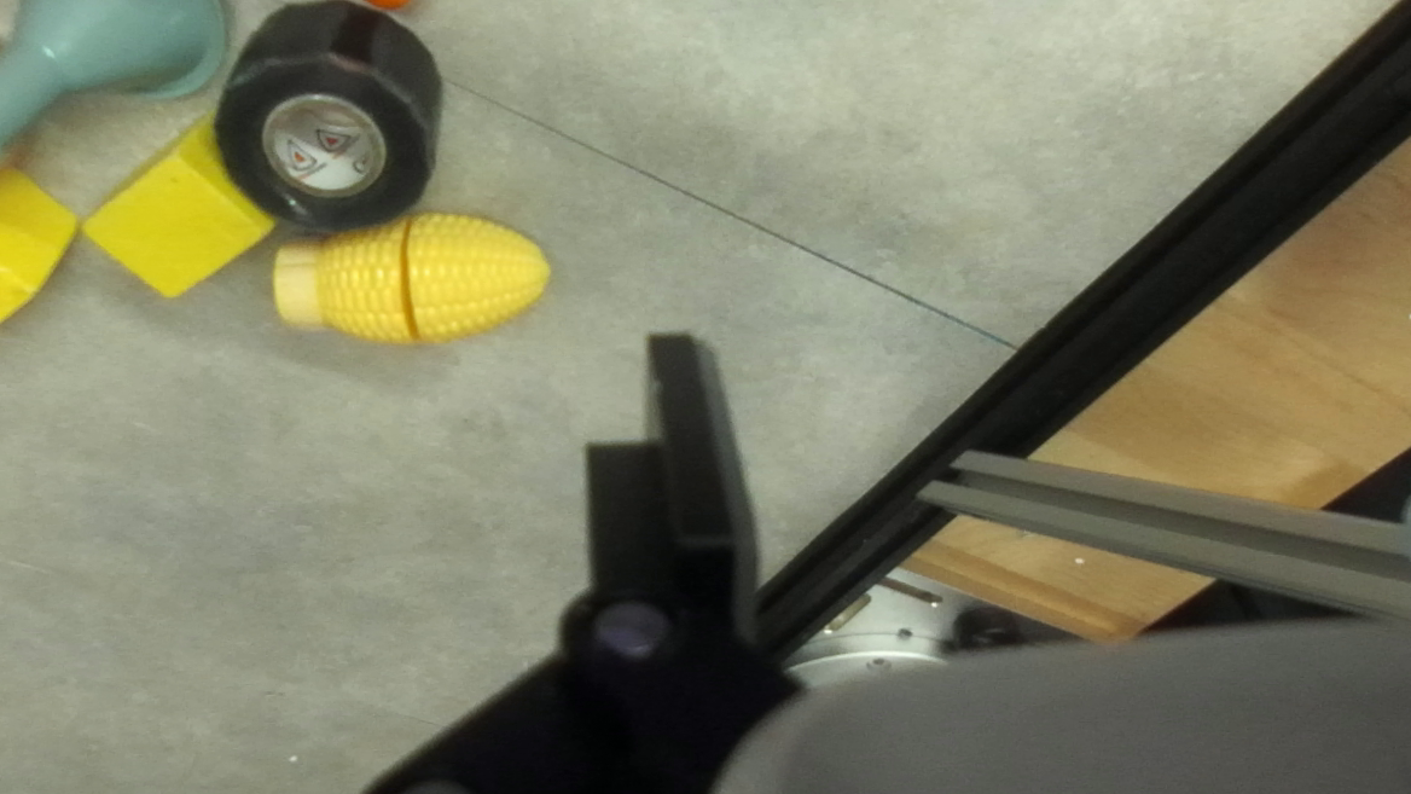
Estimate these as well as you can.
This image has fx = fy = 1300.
Okay, and how long is the toy corn?
Answer:
approx. 3.1 inches
How much is the width of the toy corn?
Answer:
approx. 1.4 inches
What depth does the camera see the toy corn at?
Answer:
approx. 14.3 inches
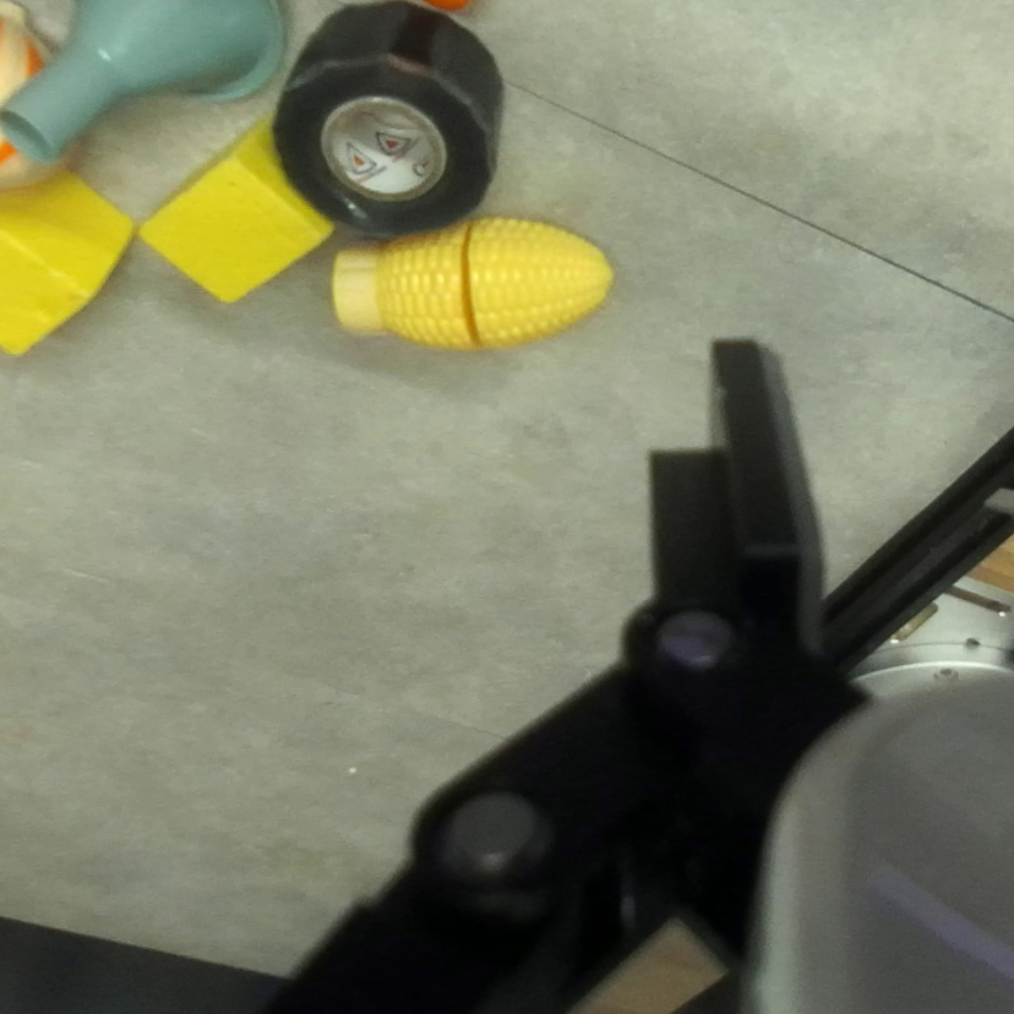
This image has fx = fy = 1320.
How much is the width of the black roll?
Answer:
approx. 2.2 inches
What depth does the camera see the black roll at?
Answer:
approx. 12.8 inches
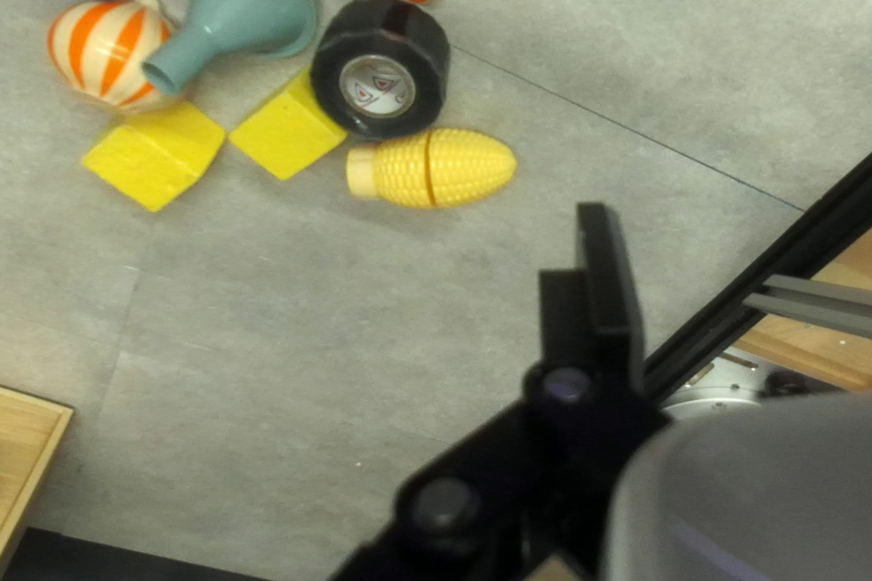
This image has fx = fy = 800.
How much is the width of the striped ball?
Answer:
approx. 1.5 inches
What depth does the camera see the toy corn at?
Answer:
approx. 14.4 inches
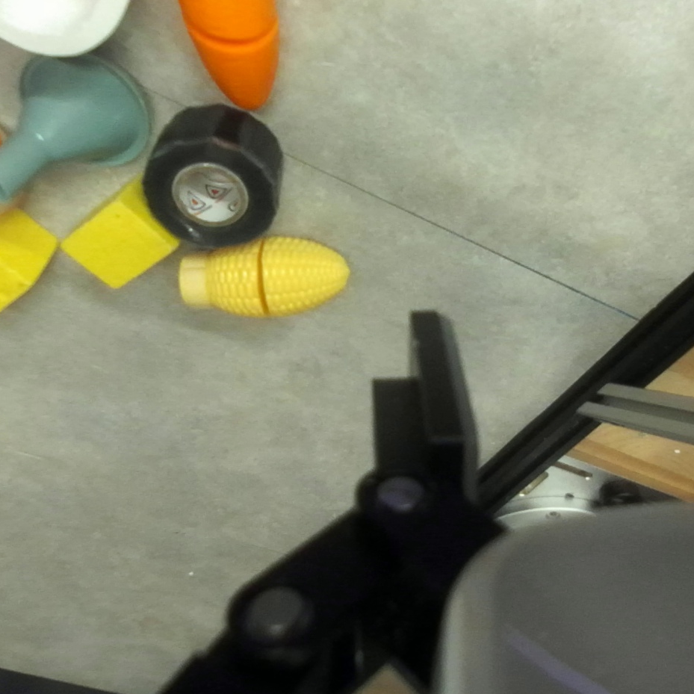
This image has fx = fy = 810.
What depth does the camera see the toy corn at?
Answer:
approx. 14.3 inches
